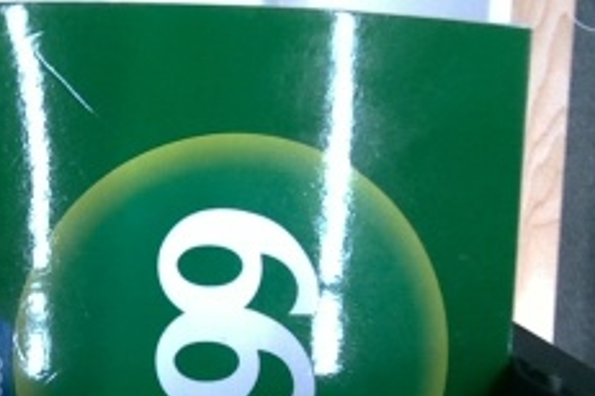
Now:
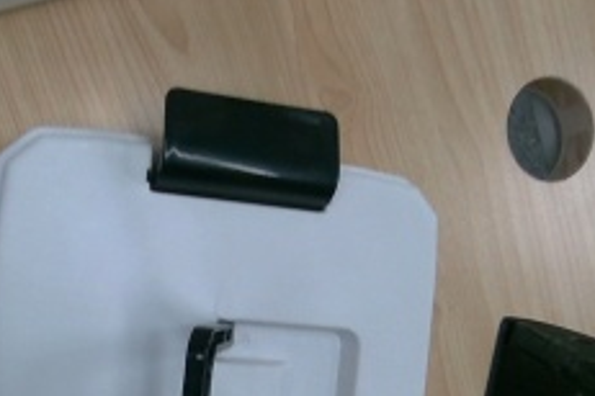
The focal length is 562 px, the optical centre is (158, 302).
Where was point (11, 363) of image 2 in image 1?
out of view
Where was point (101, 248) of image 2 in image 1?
out of view
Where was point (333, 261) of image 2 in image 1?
out of view
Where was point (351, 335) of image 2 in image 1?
out of view
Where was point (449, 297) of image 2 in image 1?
out of view
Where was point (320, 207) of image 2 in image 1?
out of view
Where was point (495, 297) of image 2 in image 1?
out of view
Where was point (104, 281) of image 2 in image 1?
out of view
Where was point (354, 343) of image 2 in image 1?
out of view
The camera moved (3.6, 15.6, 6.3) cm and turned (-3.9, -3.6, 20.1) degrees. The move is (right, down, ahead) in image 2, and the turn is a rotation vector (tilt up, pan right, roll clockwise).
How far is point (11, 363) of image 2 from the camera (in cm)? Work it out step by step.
In image 1: out of view, so can't triangulate
Depth ≈ 19.4 cm
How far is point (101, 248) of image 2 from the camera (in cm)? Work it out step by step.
In image 1: out of view, so can't triangulate
Depth ≈ 19.7 cm
